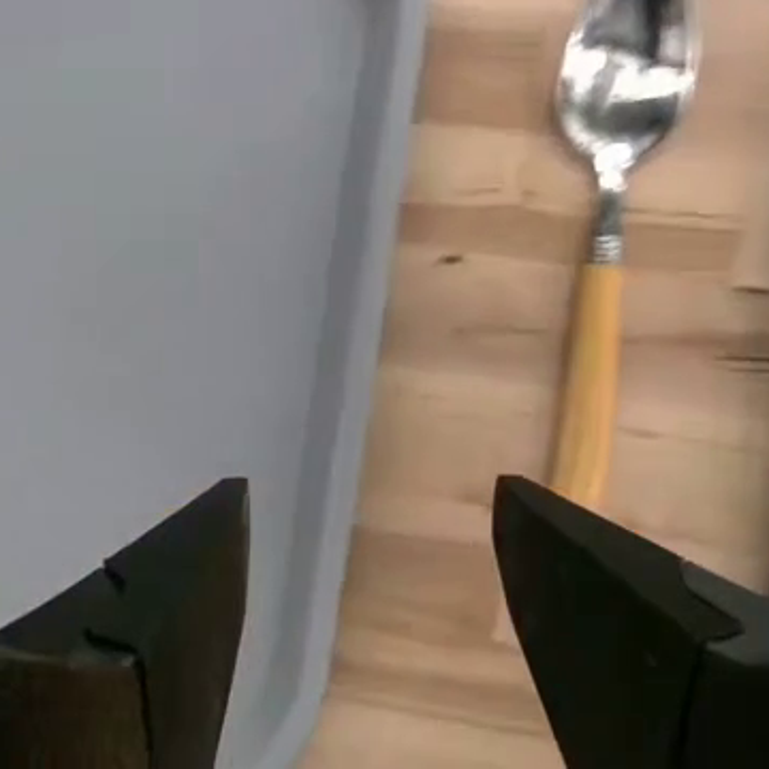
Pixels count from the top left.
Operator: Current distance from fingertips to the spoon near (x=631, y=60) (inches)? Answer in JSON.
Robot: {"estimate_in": 8.3}
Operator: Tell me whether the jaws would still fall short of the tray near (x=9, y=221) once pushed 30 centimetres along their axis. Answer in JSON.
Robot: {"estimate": false}
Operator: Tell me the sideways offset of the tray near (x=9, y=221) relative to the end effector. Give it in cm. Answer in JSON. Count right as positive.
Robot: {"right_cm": -13.3}
